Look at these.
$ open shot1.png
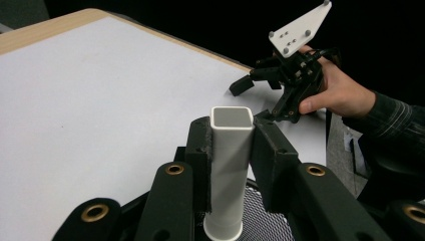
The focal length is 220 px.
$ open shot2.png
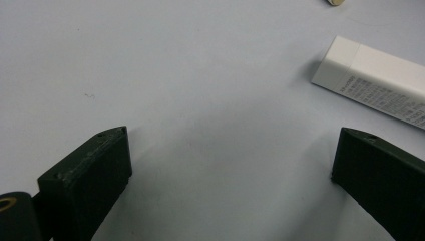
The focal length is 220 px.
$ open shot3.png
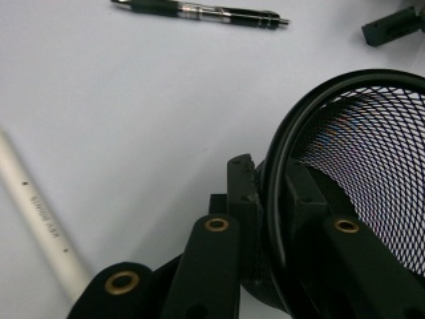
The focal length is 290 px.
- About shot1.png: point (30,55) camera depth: 34.3 cm
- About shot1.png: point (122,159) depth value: 25.2 cm
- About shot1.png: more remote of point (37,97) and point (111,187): point (37,97)
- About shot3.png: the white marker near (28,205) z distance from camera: 17.4 cm
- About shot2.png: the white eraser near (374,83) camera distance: 9.8 cm
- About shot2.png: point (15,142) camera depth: 10.7 cm
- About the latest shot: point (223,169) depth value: 19.8 cm
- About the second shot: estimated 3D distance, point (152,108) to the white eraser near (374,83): 10.7 cm
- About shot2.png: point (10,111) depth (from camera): 11.5 cm
